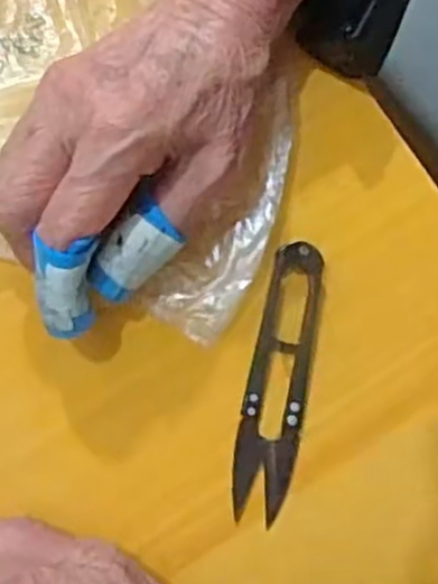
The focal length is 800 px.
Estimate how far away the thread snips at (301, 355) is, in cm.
30.1
